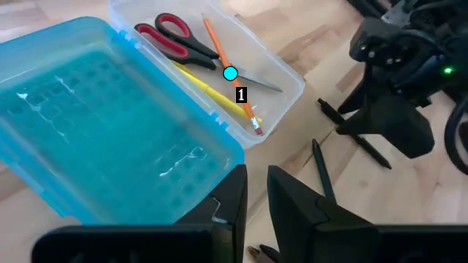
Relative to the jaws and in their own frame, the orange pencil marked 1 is 1.8 cm left, 2.4 cm up and 22.1 cm forward.
